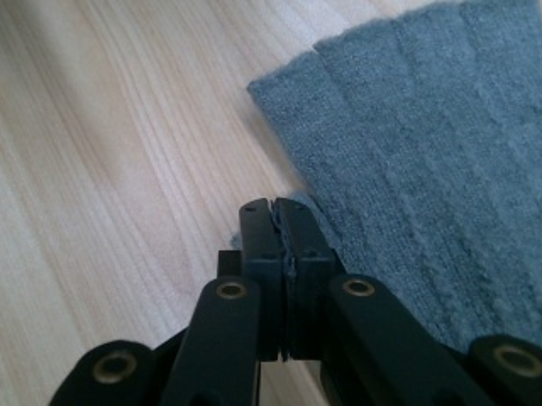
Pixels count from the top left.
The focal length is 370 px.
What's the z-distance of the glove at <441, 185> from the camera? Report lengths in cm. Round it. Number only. 11
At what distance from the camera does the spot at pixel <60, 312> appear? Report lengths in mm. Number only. 114
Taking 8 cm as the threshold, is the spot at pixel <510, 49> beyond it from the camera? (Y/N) Y
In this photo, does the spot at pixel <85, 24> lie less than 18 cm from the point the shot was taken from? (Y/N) Y
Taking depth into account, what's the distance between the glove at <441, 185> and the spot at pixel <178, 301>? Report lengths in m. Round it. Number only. 0.09
